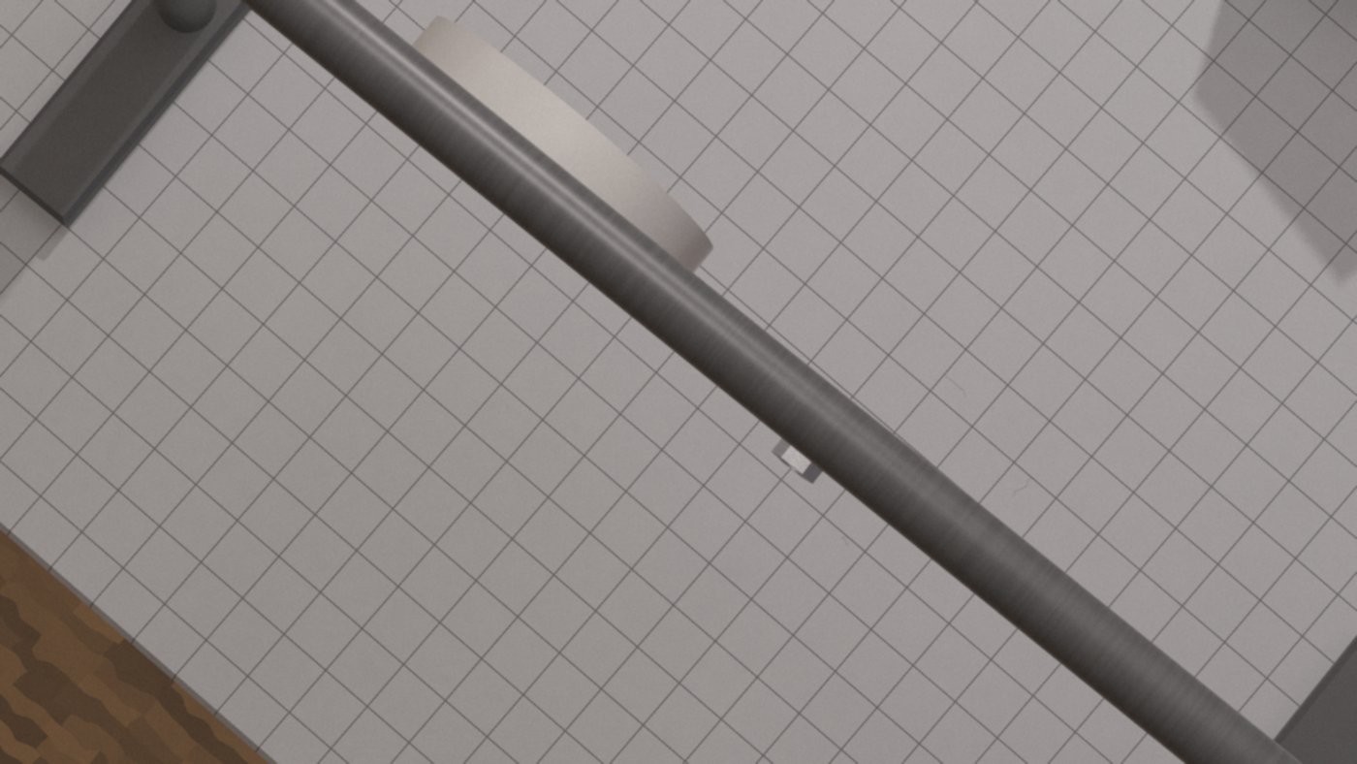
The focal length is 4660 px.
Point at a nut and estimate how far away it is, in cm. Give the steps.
Position in the image: (796, 461)
Edge pixels: (775, 445), (816, 478)
Span in the image = √((816 - 775)² + (478 - 445)²) = 53 px
Real span ≈ 1.5 cm
Distance = focal length × real span / span in the image = 4660 × 1.5 / 53 = 131.9 cm
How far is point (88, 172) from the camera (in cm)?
148.9
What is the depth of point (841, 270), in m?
1.498
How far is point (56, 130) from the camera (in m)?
1.490
